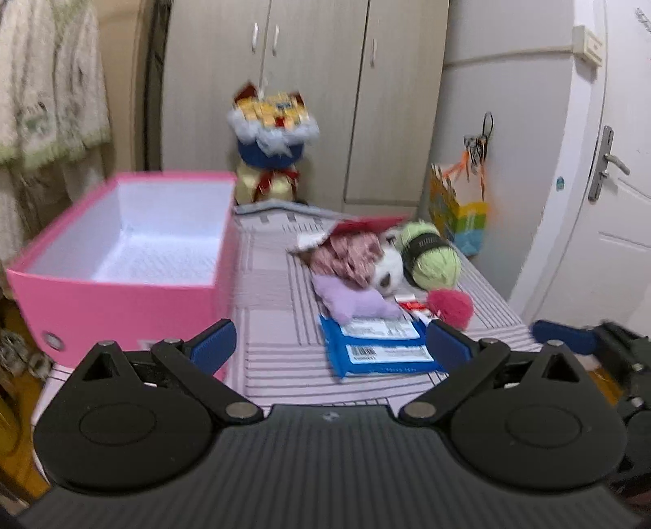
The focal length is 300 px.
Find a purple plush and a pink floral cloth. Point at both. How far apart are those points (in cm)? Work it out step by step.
Purple plush: at (346, 302), depth ≈ 31.8 cm
Pink floral cloth: at (344, 256), depth ≈ 34.2 cm
Gap across the image ≈ 4.8 cm
Depth gap = 34.2 - 31.8 = 2.4 cm
Straight-line distance = sqrt(gap across the image^2 + depth gap^2) = sqrt(4.8^2 + 2.4^2) = 5.4 cm
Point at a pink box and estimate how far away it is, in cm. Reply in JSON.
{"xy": [136, 265], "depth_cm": 36.9}
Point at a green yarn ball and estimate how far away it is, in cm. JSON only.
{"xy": [437, 269], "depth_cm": 40.3}
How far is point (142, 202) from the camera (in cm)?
41.1
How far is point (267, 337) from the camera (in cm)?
30.8
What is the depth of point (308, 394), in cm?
25.0
